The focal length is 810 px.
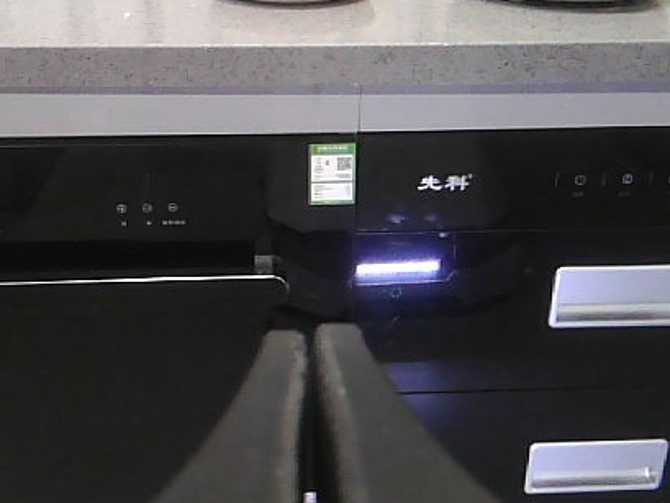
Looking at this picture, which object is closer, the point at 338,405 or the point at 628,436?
the point at 338,405

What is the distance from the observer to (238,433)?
0.088 metres

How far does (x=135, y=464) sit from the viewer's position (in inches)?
36.65

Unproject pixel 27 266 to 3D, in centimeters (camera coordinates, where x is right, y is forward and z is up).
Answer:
(-30.5, 80.1, -1.5)

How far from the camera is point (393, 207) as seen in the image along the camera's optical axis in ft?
2.636

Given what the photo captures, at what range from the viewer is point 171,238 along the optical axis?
80.1cm

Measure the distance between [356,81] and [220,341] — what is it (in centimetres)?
31.5

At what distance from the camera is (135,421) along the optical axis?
2.954 feet

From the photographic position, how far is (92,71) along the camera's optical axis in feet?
2.307

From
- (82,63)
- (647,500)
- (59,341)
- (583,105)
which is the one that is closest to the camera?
(82,63)

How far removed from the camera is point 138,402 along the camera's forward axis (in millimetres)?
888

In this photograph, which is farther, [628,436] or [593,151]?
[628,436]

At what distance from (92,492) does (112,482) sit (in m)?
0.027

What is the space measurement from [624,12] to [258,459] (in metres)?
0.831

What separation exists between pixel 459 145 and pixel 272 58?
0.653ft

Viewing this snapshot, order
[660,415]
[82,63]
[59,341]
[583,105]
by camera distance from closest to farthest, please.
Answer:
[82,63] < [583,105] < [59,341] < [660,415]

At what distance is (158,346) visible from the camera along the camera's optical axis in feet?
2.804

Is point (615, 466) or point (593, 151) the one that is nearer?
point (593, 151)

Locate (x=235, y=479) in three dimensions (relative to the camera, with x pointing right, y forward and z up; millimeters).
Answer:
(-10, 79, -22)

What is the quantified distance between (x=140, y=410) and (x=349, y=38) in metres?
0.460

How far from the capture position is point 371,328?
87.1 centimetres

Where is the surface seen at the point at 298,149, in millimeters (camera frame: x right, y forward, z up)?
(-34, 765, 96)

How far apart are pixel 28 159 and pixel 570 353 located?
23.52 inches
